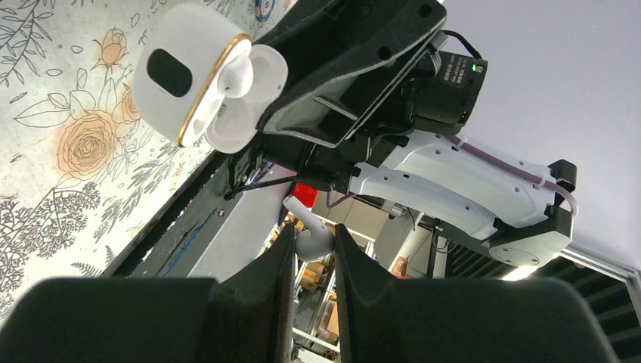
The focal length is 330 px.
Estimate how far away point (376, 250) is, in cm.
123.9
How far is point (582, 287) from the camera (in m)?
2.522
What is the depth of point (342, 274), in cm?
8.8
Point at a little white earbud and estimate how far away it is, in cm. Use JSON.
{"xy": [234, 77], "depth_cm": 12.3}
